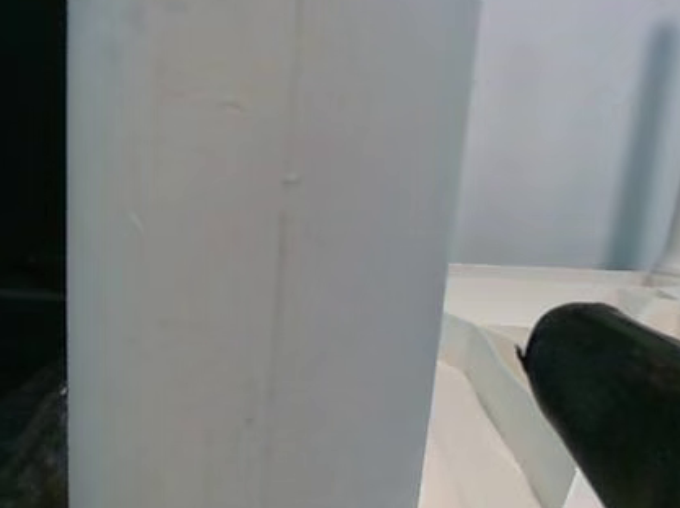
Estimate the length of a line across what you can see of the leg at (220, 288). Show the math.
Actual size ≈ 3.6 cm
Edge pixels: (67, 288), (442, 288)
Apparent size = 442 - 67 = 375 px
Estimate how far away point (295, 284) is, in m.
0.06
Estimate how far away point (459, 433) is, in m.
0.32
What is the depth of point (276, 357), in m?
0.06
